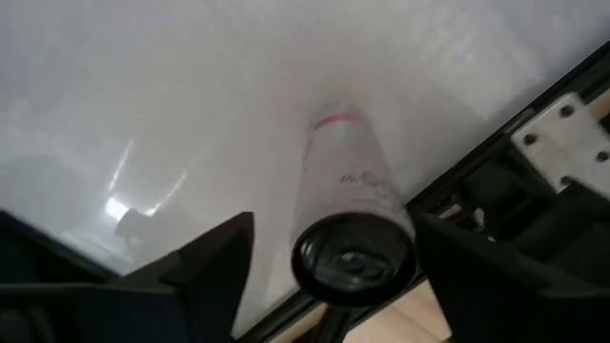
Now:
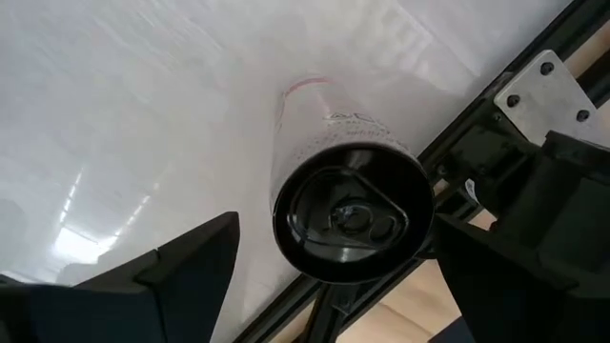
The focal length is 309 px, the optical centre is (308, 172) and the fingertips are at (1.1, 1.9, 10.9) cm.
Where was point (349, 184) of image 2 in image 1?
[352, 238]
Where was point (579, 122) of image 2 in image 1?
[598, 162]
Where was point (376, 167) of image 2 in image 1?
[372, 229]
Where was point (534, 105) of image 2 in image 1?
[551, 144]
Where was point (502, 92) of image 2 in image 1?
[520, 131]
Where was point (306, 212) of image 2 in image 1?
[317, 253]
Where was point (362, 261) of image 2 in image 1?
[359, 291]
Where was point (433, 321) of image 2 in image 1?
[440, 328]
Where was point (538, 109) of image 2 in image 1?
[556, 148]
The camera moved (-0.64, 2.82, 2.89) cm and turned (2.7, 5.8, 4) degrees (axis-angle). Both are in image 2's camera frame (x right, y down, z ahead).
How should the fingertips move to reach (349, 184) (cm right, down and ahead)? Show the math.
Match in image 1: (352, 238)
Lens distortion: small
With the camera's turn undone = (352, 238) rotated by (-2.7, -5.8, -4) degrees = (326, 250)
Parallax in y = 250 − 184 = 66 px
Pixels from centre = 250 − 172 = 78 px
Depth = (focal length × move down − pixels from centre × move ahead) / parallax = (309 × 2.82 − 78 × 2.89) / 66 = (871.38 − 225.42) / 66 = 645.96 / 66 = 9.8 cm
Right of the camera = (x − centre x) × depth / focal length = (349 − 308) × 9.8 / 309 = 1.3 cm
Down from the camera = (y − centre y) × depth / focal length = (184 − 172) × 9.8 / 309 = 0.4 cm
From the fingertips = (right, down, depth) − fingertips = (1.3, 0.4, 9.8) − (1.1, 1.9, 10.9) = (0.2, -1.5, -1.1) cm
Is that point where the fingertips would close? maybe
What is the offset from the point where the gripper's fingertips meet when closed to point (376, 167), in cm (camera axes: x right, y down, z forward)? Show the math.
Match in image 1: (372, 229)
Lens distortion: small
With the camera's turn undone = (372, 229) rotated by (-2.7, -5.8, -4) degrees = (345, 240)
Parallax in y = 240 − 167 = 73 px
Pixels from centre = 240 − 172 = 68 px
Depth = (focal length × move down − pixels from centre × move ahead) / parallax = (309 × 2.82 − 68 × 2.89) / 73 = (871.38 − 196.52) / 73 = 674.86 / 73 = 9.2 cm
Right of the camera = (x − centre x) × depth / focal length = (376 − 308) × 9.2 / 309 = 2.0 cm
Down from the camera = (y − centre y) × depth / focal length = (167 − 172) × 9.2 / 309 = -0.1 cm
From the fingertips = (right, down, depth) − fingertips = (2.0, -0.1, 9.2) − (1.1, 1.9, 10.9) = (0.9, -2.0, -1.7) cm
Is that point where the fingertips would close? no
